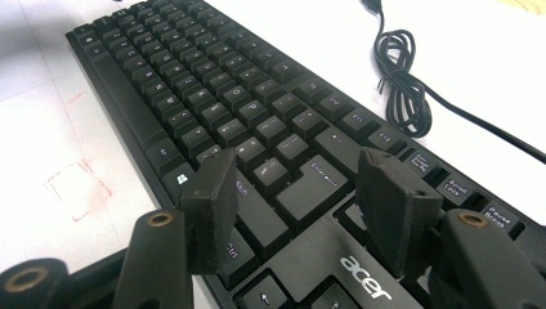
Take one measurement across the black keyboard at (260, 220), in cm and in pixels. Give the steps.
Actual size ~ 13.0 cm
Edges: (211, 293), (345, 95)
Size in pixels = sqrt((345 - 211)**2 + (293 - 95)**2) = 239 px
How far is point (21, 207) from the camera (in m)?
0.164
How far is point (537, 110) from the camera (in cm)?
18.9
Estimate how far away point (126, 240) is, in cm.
14.8
